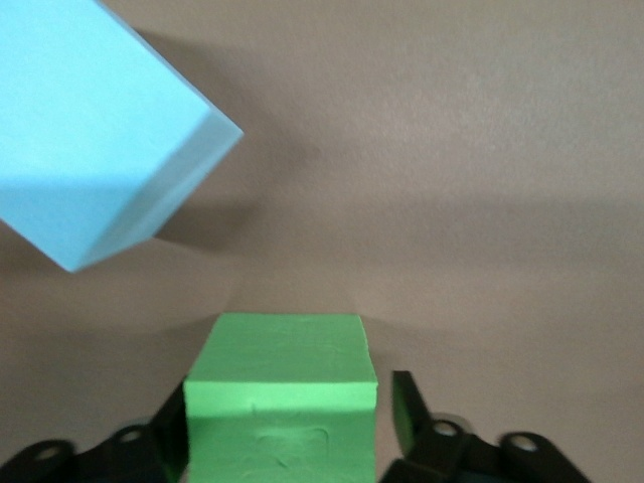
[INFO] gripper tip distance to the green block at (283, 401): 1.9 in
